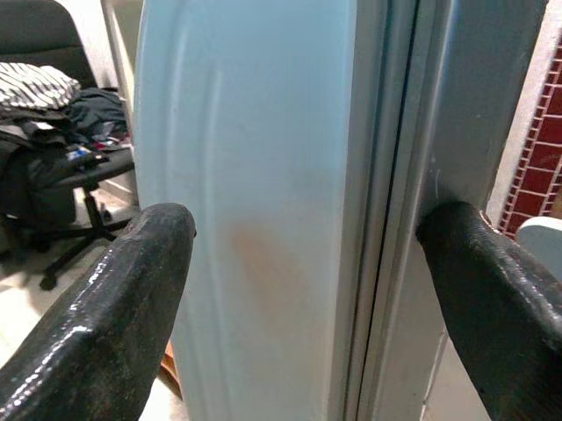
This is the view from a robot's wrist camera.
[request] Compute the depth of pixel (293,253) in camera coordinates.
A. 5 cm B. 8 cm C. 19 cm D. 12 cm
[reply] D.
[request] Compute the depth of pixel (221,114) in camera coordinates.
A. 12 cm B. 27 cm
[reply] A.
[request] Compute the depth of pixel (271,54) in camera coordinates.
A. 15 cm B. 10 cm
[reply] B.
[request] Compute the depth of pixel (412,159) in camera coordinates.
A. 6 cm B. 9 cm
[reply] B.
[request] Compute the depth of pixel (262,224) in camera coordinates.
A. 19 cm B. 13 cm
[reply] B.
[request] Compute the depth of pixel (134,254) in camera coordinates.
A. 7 cm B. 11 cm
[reply] A.
[request] From the viewpoint of this shot, is pixel (508,74) under 20 cm away?
A. Yes B. No
[reply] A.
[request] If you stretched a string from pixel (262,224) straight to pixel (271,54), how long would it be?
A. 4 cm B. 6 cm C. 2 cm
[reply] B.
